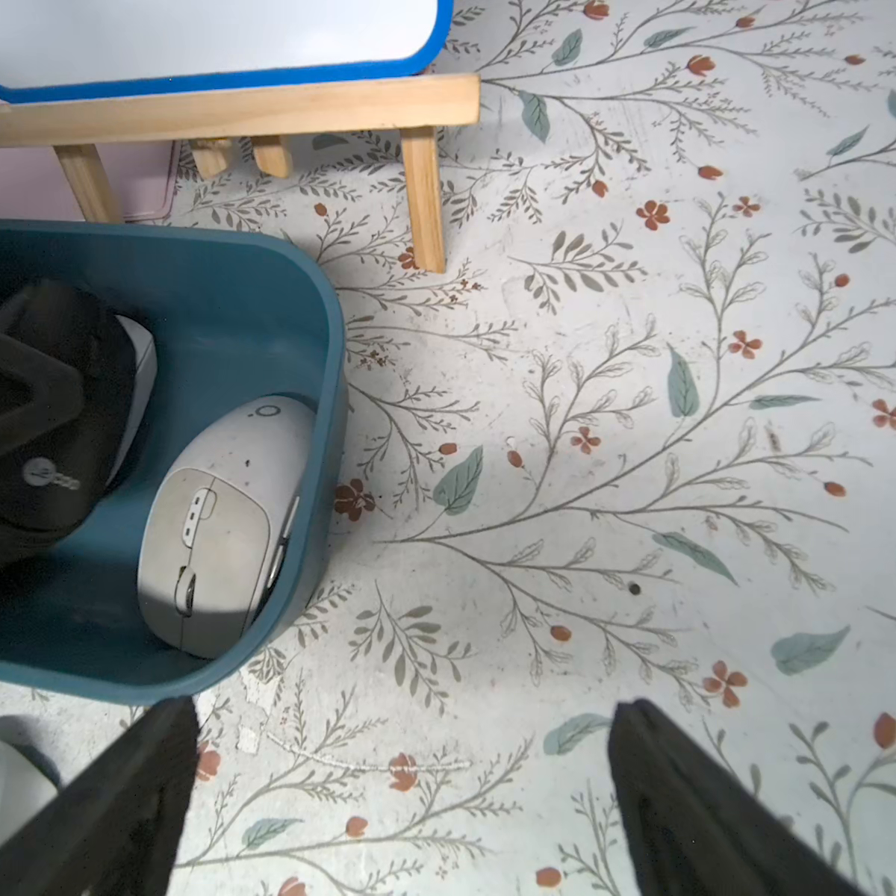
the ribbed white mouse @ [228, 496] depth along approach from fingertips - 10.3 cm
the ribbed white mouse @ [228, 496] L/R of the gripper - left
